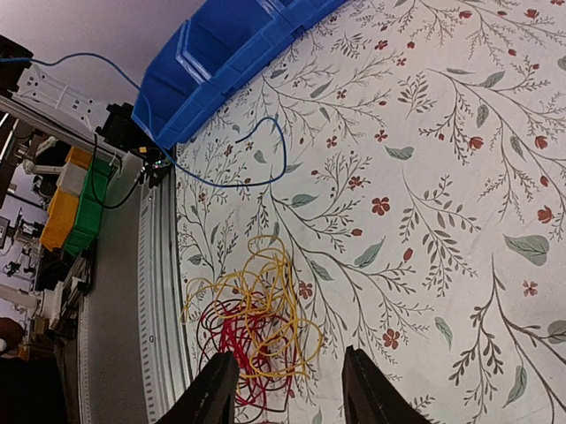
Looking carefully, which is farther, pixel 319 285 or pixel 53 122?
pixel 53 122

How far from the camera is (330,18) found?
0.38m

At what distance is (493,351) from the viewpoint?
0.14m

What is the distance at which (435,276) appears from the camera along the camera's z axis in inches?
7.38

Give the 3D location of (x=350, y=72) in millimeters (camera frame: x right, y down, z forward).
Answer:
(76, -156, 314)

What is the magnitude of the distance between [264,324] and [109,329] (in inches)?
17.33

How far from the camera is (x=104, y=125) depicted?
48.4cm

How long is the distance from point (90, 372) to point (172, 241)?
17.42 inches

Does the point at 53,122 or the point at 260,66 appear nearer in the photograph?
the point at 260,66

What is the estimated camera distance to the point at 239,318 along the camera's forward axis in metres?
0.29

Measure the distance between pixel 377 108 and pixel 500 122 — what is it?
0.12m

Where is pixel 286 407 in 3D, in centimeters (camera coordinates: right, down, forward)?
(0.2, 16.9, 22.1)

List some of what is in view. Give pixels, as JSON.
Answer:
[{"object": "blue cable", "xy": [285, 153]}]

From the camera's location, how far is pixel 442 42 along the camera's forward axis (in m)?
0.24

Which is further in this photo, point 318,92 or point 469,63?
point 318,92

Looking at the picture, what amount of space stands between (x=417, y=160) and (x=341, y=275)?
0.11 m

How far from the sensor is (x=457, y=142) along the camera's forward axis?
0.21 metres

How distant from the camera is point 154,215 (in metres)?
0.51
